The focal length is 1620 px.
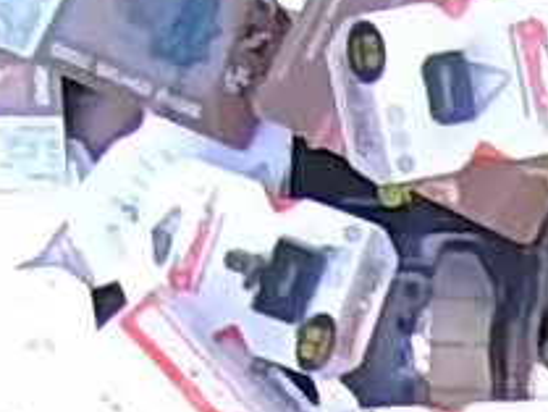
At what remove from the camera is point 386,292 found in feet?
2.045

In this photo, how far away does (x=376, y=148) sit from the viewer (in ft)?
1.997

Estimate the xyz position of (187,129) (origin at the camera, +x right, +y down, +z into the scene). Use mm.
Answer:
(-33, -29, 620)

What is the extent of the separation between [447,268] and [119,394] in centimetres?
13.3

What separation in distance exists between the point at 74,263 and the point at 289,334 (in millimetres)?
87

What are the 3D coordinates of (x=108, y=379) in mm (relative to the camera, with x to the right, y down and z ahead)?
(-61, 64, 607)

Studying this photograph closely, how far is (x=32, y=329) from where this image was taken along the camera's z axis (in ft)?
2.115

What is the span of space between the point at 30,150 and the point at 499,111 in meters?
0.178

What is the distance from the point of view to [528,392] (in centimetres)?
63.1

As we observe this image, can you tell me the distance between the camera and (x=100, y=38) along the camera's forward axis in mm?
608

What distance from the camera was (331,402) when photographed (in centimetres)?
62.9

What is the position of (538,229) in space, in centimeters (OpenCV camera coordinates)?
(10.1, 0.9, 61.2)

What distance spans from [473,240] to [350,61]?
86 millimetres

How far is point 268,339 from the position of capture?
0.632 metres

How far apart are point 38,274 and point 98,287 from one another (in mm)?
24

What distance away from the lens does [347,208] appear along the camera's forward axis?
62.8 centimetres

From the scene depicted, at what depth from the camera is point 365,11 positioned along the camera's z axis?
0.599 metres
